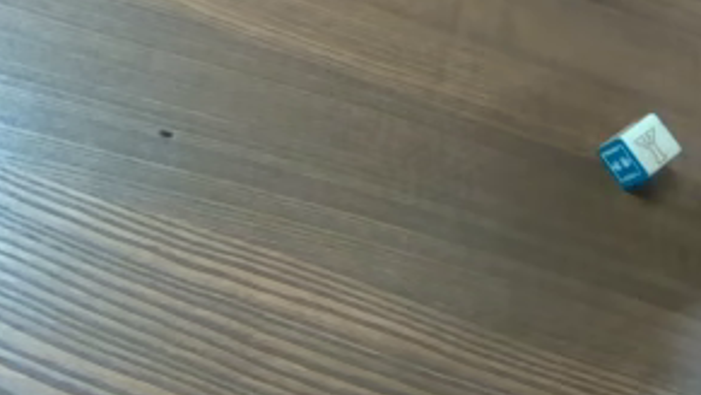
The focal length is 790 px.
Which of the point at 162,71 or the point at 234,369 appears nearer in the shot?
the point at 234,369

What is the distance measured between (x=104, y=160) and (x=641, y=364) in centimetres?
33.1

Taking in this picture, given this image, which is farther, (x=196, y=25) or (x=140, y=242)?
(x=196, y=25)

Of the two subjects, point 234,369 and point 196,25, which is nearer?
point 234,369

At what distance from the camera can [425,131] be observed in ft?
1.554

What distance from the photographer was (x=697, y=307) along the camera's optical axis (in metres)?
0.482

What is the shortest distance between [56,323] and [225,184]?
4.56 inches

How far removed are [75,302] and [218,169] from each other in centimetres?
10.4

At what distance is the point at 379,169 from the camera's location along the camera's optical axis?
1.515 feet

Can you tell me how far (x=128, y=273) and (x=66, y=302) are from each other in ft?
0.115

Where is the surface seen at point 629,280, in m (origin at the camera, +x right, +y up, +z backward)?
(0.168, -0.050, -0.477)

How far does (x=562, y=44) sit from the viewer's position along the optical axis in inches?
20.04

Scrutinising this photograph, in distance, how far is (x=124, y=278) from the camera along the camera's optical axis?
0.417 meters

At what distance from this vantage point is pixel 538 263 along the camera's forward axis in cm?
46.7

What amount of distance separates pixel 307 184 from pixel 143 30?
0.434 feet

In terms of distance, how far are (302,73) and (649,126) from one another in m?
0.210

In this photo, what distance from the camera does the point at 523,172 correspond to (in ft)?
1.576

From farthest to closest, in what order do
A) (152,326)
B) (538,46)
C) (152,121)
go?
(538,46) > (152,121) > (152,326)

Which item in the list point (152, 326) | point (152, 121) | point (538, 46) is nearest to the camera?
point (152, 326)

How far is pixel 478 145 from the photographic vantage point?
18.84 inches

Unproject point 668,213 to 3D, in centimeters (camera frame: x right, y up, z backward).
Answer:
(19.9, -0.9, -49.4)

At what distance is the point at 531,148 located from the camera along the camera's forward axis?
19.10 inches

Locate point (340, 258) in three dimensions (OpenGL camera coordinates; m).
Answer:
(-0.006, -0.034, -0.444)
